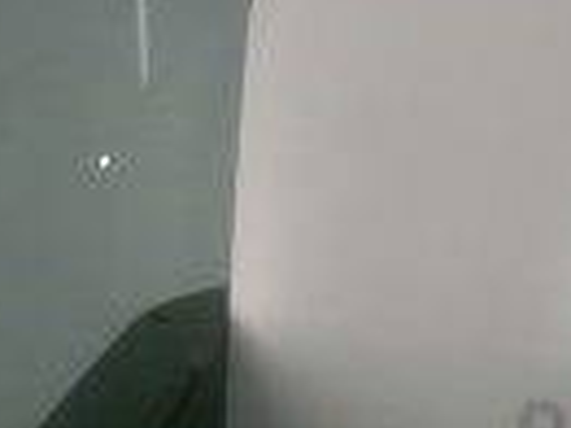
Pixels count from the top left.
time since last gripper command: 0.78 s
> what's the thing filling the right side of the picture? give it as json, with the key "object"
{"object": "pale, smooth, flat-looking surface with a straight left edge"}
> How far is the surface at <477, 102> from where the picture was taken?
It's about 8.8 cm away.
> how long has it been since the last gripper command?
0.78 s
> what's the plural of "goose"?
the plural of "goose" is "geese".
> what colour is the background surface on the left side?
it's a dull grey-green.
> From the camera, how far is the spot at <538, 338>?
Estimated at 7.9 cm.
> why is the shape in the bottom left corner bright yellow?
it isn't, it's dark green
